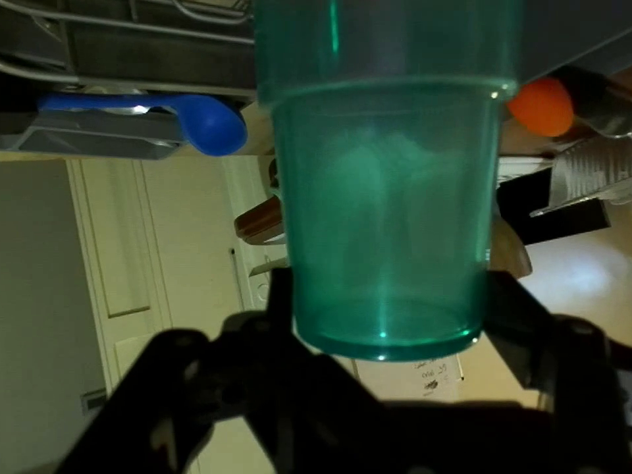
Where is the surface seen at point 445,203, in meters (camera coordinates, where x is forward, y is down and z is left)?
(0.130, -0.009, -0.034)

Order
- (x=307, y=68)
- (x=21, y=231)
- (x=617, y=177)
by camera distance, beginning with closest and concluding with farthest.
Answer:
(x=307, y=68) → (x=617, y=177) → (x=21, y=231)

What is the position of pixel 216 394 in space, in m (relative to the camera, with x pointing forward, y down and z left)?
(0.114, 0.037, 0.024)

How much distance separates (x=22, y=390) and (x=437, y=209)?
8.036 feet

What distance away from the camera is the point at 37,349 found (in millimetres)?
2148

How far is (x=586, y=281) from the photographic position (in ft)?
9.792

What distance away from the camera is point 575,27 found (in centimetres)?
26.8

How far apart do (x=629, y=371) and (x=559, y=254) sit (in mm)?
3154

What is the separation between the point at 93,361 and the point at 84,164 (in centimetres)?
99.9

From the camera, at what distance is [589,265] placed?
3015mm

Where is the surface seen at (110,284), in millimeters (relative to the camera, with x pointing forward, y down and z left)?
(1716, 172, 742)

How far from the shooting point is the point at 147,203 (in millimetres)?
1833

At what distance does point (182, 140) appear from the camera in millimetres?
610

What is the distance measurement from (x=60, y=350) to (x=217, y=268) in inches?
37.15

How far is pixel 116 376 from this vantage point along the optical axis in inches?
64.89

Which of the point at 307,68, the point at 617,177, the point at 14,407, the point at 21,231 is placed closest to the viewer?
the point at 307,68

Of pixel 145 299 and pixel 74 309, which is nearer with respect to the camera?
pixel 145 299

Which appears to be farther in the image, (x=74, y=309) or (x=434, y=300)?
(x=74, y=309)

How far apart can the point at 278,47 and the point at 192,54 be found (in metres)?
0.204

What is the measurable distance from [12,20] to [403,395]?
226.2 cm

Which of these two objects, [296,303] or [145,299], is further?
[145,299]

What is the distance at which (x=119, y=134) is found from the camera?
1.803ft

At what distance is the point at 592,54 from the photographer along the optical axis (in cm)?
30.2
